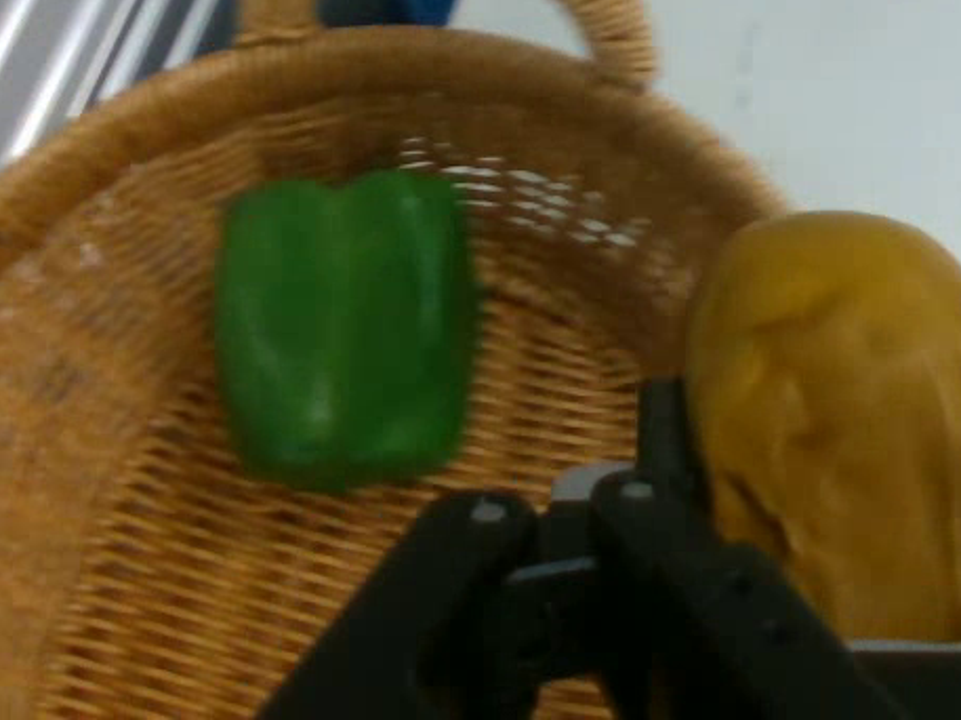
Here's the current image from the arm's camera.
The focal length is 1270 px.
- deeper of the mustard-yellow bell pepper seen at (871, 424) and the tan woven wicker basket: the tan woven wicker basket
- the glossy green bell pepper seen at (339, 321) est. width: 6.2cm
- the glossy green bell pepper seen at (339, 321) camera range: 30.2cm
